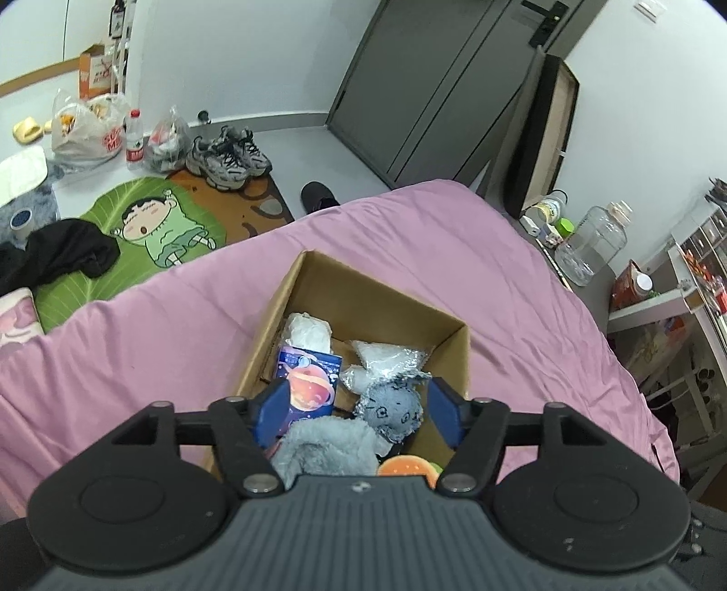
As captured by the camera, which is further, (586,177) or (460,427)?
(586,177)

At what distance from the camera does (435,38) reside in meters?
0.968

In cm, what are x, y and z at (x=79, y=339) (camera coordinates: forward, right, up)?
(22.3, -25.1, -3.2)

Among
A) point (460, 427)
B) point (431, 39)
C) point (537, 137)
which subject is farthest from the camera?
point (431, 39)

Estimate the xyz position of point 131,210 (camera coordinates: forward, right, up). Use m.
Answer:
(0.826, -0.695, 0.283)

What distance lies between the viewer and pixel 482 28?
83.1 centimetres

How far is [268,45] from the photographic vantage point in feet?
3.115

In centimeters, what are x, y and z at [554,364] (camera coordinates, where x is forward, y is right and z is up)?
(43.8, 28.8, -9.1)

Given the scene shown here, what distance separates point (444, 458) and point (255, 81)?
53.95 inches

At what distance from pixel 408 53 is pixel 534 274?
1096 millimetres

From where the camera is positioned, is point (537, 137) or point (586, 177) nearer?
point (537, 137)

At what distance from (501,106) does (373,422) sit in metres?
1.133

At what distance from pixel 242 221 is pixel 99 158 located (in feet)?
2.010

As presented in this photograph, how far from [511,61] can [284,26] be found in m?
0.815

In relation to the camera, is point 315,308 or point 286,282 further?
point 315,308

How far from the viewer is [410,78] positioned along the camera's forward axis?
1.124 m

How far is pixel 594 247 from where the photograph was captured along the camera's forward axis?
632 millimetres

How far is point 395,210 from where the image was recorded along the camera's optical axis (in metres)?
0.485

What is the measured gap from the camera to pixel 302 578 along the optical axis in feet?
0.121

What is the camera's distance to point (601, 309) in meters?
0.687

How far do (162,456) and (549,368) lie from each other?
1.601 feet

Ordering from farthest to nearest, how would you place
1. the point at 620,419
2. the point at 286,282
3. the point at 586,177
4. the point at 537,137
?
the point at 586,177 → the point at 537,137 → the point at 620,419 → the point at 286,282

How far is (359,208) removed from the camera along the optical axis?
1.533ft
